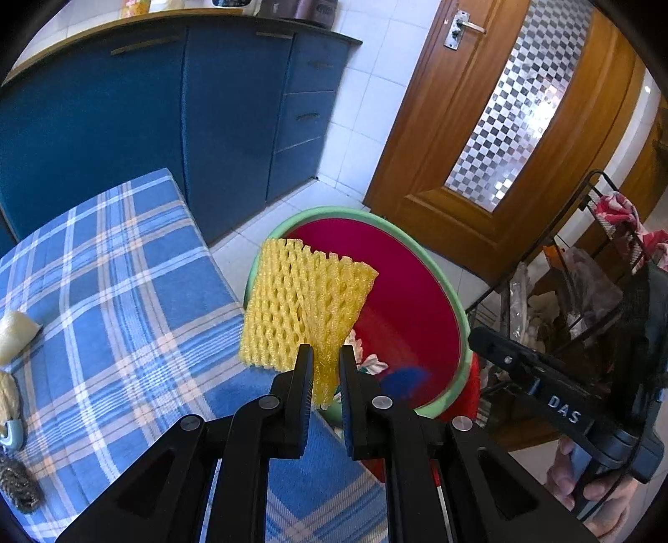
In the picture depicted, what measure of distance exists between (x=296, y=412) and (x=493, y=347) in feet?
0.46

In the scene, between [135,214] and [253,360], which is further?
[135,214]

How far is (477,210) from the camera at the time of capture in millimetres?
919

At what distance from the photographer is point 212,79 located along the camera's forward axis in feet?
1.40

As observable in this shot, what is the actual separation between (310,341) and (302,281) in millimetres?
33

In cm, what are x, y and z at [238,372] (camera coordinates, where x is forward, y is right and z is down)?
(15.7, -5.9, 5.7)

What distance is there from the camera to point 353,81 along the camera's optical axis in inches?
33.93

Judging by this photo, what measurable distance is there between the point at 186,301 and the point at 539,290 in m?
1.17

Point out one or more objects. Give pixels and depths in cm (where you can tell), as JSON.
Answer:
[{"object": "wooden door", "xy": [502, 126], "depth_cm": 64.9}, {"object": "steel scourer", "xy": [17, 485]}, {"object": "yellow foam fruit net", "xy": [301, 310]}, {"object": "blue plaid cloth", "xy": [117, 285], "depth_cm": 16.5}]

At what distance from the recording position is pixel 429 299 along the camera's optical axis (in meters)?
0.33

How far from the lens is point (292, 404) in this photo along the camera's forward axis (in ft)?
0.25

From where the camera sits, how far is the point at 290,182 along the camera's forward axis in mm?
1110

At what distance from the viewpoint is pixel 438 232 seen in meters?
1.07

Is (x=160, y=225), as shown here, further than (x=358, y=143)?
No

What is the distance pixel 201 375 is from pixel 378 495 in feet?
0.47

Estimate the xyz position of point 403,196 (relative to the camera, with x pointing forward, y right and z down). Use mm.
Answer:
(1025, 324, -381)

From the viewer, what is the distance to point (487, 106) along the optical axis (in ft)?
2.04

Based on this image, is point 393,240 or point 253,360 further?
point 393,240
